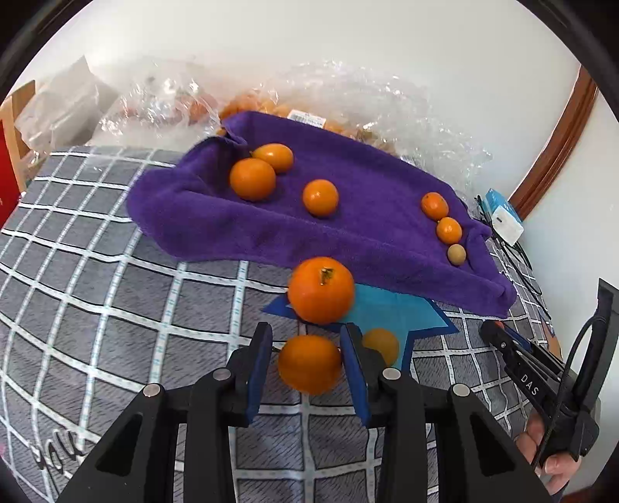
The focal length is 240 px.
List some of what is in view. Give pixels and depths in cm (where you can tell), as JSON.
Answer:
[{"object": "small orange", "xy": [309, 364], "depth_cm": 10.5}, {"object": "grey checked cover", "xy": [96, 302]}]

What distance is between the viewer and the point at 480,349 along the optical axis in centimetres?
18.1

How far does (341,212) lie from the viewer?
0.223 m

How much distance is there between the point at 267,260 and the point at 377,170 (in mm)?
233

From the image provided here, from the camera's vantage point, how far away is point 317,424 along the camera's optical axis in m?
0.110

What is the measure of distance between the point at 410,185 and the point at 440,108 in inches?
9.62

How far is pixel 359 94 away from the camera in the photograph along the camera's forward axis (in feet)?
1.050

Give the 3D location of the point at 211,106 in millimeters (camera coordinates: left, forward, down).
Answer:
(119, 233, -206)

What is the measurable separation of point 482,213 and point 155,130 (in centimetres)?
59.0

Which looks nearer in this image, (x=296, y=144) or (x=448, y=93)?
(x=296, y=144)

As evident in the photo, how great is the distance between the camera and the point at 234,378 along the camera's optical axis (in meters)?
0.075

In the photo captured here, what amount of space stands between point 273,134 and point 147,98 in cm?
18.4

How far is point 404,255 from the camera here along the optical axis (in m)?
0.163

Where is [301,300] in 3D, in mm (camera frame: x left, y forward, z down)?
(2, 135, 18)

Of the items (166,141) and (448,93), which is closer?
(166,141)

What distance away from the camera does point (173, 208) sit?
12.3cm

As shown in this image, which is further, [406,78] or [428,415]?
[406,78]

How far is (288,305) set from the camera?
0.502ft
